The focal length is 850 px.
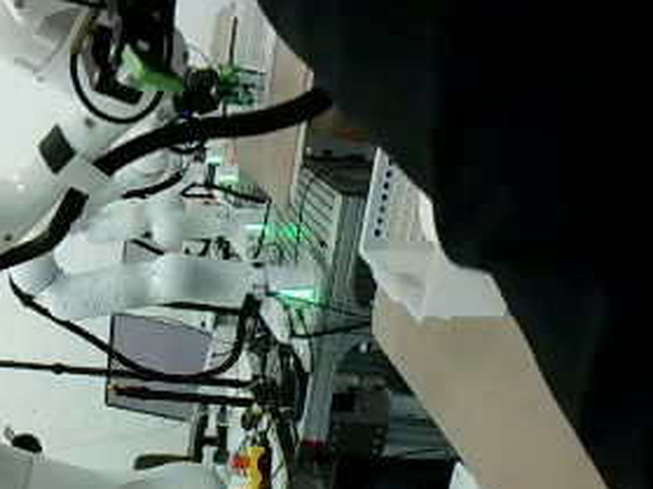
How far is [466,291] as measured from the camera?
2.160 feet

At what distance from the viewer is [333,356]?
6.560ft

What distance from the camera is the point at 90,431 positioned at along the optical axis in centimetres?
436.8

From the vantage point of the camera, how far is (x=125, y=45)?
419mm

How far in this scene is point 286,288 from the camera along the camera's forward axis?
2000 mm

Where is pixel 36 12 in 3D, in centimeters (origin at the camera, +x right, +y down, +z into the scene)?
(-18.3, -15.4, 51.2)

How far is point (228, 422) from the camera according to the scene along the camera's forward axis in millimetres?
2697

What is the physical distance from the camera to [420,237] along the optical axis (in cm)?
83.7

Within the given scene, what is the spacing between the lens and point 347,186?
1.99 metres

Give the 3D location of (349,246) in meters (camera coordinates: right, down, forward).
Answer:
(0.054, 0.004, 1.950)

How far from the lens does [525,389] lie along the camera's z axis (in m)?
0.62

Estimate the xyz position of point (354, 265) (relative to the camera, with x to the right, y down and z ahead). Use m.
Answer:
(0.066, 0.048, 1.961)
